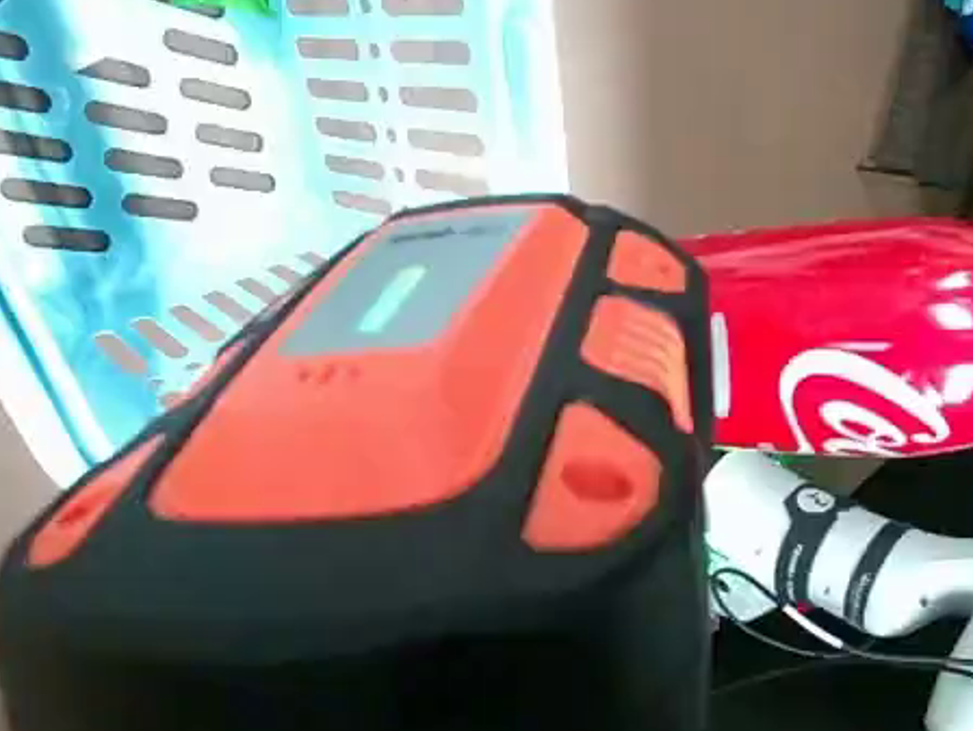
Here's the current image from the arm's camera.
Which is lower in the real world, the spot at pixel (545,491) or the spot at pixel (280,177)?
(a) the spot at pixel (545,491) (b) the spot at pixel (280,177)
b
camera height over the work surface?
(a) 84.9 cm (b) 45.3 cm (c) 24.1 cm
b
